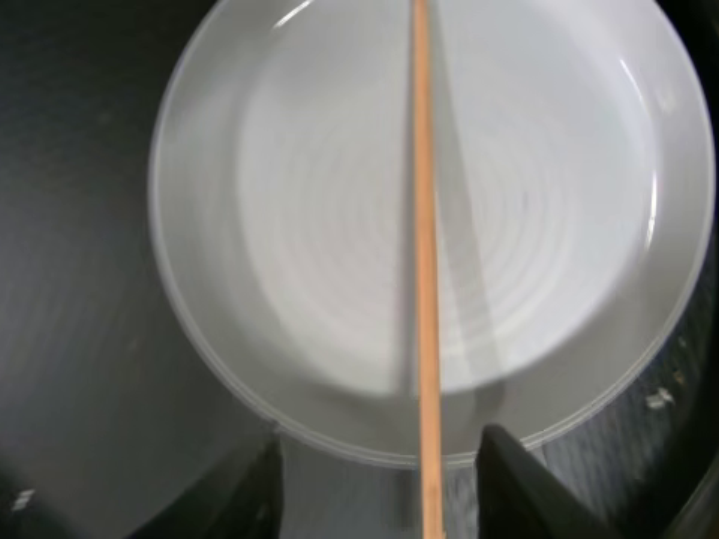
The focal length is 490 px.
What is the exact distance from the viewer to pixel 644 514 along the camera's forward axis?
0.648 ft

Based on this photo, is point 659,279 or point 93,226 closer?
point 659,279

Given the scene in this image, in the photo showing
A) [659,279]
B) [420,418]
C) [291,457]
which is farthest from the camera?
[291,457]

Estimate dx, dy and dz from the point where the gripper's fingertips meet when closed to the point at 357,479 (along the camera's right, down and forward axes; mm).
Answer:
(-3, 57, 117)

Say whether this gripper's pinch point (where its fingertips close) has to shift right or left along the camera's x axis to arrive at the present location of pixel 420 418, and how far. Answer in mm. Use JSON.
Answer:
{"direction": "right", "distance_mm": 22}

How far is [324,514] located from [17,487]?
142 millimetres

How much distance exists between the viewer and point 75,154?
189 millimetres

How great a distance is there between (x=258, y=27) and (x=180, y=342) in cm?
12.5

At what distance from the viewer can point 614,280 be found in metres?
0.179

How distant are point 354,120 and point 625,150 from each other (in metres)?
0.096

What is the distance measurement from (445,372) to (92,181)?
0.158 m

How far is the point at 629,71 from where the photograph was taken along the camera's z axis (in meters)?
0.158

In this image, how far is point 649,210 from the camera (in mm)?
170

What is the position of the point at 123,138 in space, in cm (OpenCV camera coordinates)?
(-9.0, -5.0, 18.6)

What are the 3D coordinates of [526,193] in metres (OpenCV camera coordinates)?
(0.061, -0.028, 0.176)

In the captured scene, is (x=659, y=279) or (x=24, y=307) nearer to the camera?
(x=659, y=279)

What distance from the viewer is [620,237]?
0.576 ft

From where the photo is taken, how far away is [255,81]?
6.78 inches

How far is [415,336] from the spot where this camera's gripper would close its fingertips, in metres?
0.099

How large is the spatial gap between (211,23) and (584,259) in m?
0.152

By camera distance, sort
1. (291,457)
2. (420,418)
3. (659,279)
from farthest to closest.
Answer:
(291,457), (420,418), (659,279)

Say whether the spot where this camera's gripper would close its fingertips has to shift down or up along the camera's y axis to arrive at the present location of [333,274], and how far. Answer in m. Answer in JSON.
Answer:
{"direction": "up", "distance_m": 0.033}

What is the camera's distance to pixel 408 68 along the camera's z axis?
16.9 cm

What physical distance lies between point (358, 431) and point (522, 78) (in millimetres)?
142

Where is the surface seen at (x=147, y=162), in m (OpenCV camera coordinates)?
(-0.081, -0.041, 0.188)

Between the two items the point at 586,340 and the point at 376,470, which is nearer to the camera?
the point at 586,340

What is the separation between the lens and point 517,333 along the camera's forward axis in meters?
0.188
